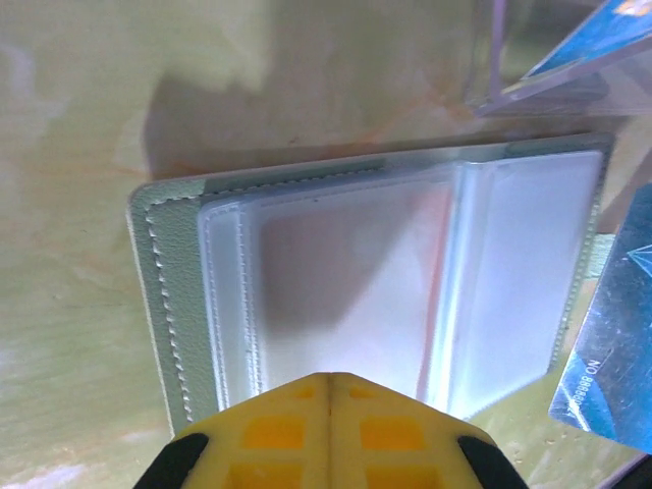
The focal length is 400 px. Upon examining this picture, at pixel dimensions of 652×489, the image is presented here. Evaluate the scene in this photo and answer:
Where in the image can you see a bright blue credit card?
[611, 347]

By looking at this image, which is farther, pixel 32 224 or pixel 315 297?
pixel 315 297

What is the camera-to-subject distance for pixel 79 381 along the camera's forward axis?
0.082 m

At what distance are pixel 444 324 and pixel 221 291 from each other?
0.073 meters

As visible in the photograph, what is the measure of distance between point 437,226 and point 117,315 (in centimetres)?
8.1

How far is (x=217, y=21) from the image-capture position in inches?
2.86

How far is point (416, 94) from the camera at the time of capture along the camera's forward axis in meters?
0.100

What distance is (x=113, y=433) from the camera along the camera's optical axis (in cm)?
8.9

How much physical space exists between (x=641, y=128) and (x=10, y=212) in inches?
8.08

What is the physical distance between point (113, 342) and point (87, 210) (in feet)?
0.094

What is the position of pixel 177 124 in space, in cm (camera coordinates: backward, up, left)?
(-7.5, 2.3, 2.8)

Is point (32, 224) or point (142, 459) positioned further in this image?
point (142, 459)

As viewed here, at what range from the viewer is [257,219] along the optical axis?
0.084 m

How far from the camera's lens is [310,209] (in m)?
0.090

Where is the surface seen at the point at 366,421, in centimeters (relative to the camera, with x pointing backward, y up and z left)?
(-7.0, -3.1, -0.7)

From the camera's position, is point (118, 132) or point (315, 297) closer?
point (118, 132)

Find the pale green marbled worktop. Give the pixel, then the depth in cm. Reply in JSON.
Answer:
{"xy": [71, 152], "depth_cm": 6.8}

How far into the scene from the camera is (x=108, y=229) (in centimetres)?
7.5

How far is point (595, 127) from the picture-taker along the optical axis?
0.142 m
